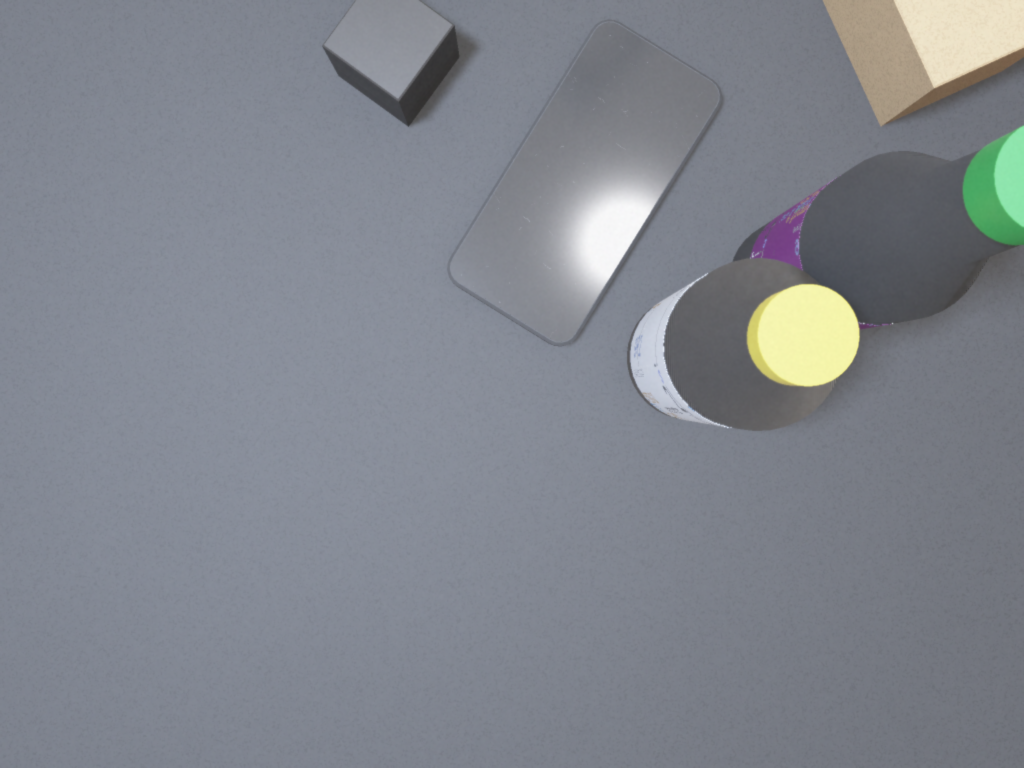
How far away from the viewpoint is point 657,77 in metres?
0.466

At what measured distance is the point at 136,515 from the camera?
473 mm

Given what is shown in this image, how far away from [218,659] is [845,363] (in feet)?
1.119

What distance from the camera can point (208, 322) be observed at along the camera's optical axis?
474 mm

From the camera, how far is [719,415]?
33.7 cm

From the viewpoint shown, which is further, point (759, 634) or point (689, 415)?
point (759, 634)

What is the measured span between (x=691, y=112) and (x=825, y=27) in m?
0.082

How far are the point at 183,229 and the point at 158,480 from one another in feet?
0.412

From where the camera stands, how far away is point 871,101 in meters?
0.471

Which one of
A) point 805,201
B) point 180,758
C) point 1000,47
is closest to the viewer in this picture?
point 805,201

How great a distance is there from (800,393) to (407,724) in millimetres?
272

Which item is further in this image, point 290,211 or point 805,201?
point 290,211

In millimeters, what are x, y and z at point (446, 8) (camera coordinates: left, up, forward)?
(33, 187, 475)

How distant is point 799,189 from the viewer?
47.4cm

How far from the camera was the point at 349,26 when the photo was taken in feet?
1.415

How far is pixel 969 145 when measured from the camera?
47.4cm

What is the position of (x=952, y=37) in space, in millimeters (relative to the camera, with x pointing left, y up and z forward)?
(-191, 150, 413)
